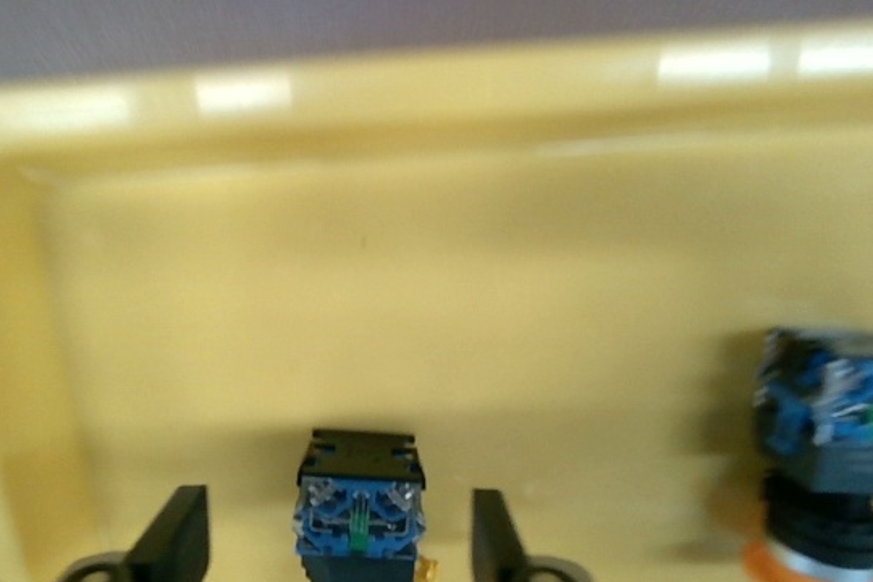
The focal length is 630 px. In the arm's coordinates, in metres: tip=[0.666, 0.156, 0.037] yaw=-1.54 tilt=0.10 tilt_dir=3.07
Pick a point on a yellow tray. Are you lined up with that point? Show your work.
Yellow tray: pixel (522, 257)
Going straight down, the gripper lands at: (346, 498)
Gap right in the image ≈ 0.052 m
Gap up in the image ≈ 0.062 m
Image right, in the arm's axes = (cos(yaw), sin(yaw)) = (cos(-1.54), sin(-1.54)) = (0.031, -1.000)
Image up, in the arm's axes = (-sin(yaw), cos(yaw)) = (1.000, 0.031)
Move = gap right * image right + gap up * image up = 0.052 * (0.031, -1.000) + 0.062 * (1.000, 0.031) = (0.064, -0.050) m
Goal = tip + move = (0.666, 0.156) + (0.064, -0.050) = (0.730, 0.106) m
Length of the move = sqrt(0.064^2 + (-0.050)^2) = 0.081 m
Lined up (within 0.02 m)? 0.081 >= 0.02, so no
